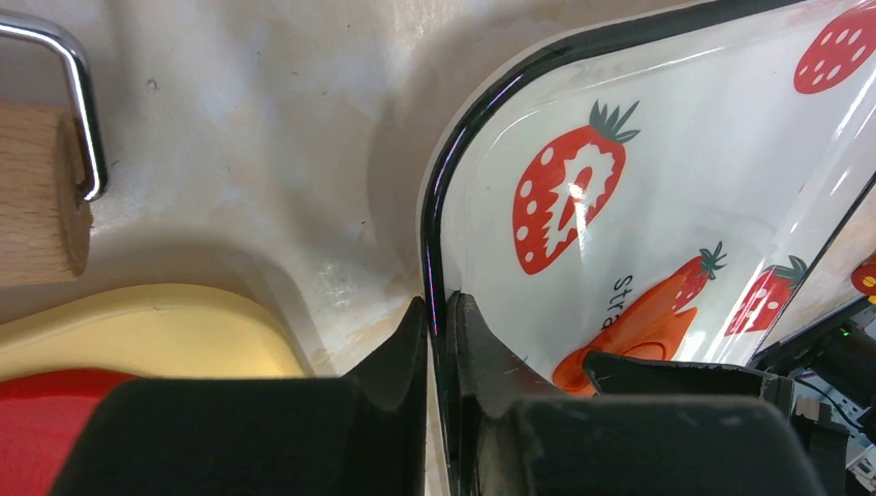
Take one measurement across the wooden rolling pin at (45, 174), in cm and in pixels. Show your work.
True span: about 2.9 cm
Edges: (45, 107), (45, 282)
Span in pixels = 282 - 107 = 175 px
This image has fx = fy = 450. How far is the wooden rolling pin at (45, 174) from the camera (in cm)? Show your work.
Depth = focal length * true span / span in pixels = 450 * 2.9 / 175 = 7.5 cm
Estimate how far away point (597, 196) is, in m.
0.163
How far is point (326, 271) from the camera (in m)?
0.136
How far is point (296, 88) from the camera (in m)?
0.101
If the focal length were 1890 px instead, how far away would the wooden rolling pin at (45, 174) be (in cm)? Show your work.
Depth = focal length * true span / span in pixels = 1890 * 2.9 / 175 = 31.3 cm
